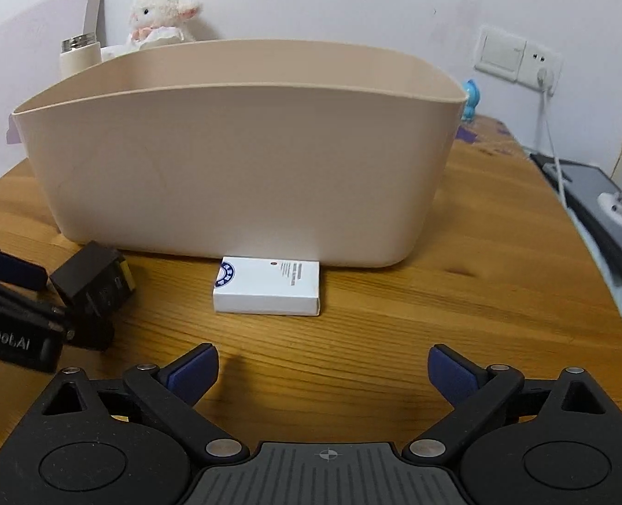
please estimate depth for the large beige bin @ (x=237, y=165)
I need it in cm. Reply in plain English.
Answer: The large beige bin @ (x=237, y=165) is at a depth of 15.8 cm.
Measure how much further back the dark tablet-like slab @ (x=588, y=196) is relative to pixel (x=100, y=320). I need it in cm. Reply in plain English.
Answer: The extra depth of the dark tablet-like slab @ (x=588, y=196) over pixel (x=100, y=320) is 26.4 cm.
What's the straight distance from the large beige bin @ (x=237, y=165) over to the dark tablet-like slab @ (x=588, y=196)? I need it in cm. Reply in plain English.
Answer: distance from the large beige bin @ (x=237, y=165) to the dark tablet-like slab @ (x=588, y=196) is roughly 55.5 cm
Need depth of the white box @ (x=266, y=285) from the camera. I need it in cm. Reply in plain English.
Answer: In camera coordinates, the white box @ (x=266, y=285) has a depth of 18.5 cm.
